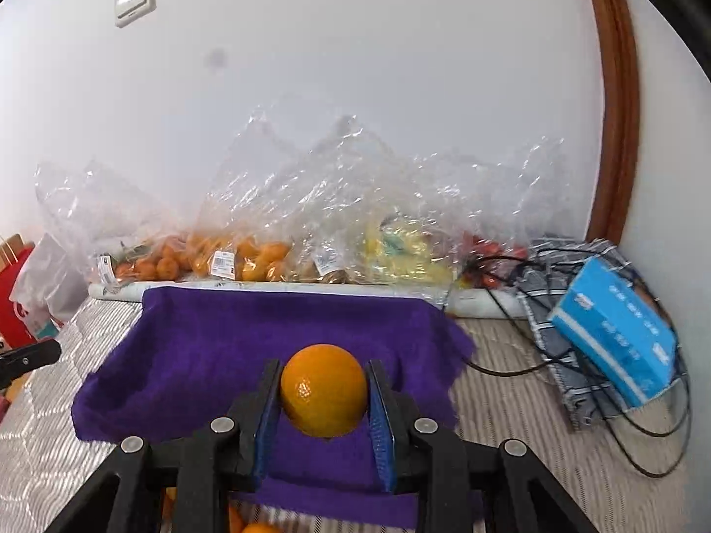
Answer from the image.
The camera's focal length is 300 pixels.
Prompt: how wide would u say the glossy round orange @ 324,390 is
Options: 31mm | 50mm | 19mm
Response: 31mm

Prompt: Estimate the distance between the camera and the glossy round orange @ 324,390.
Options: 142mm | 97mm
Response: 97mm

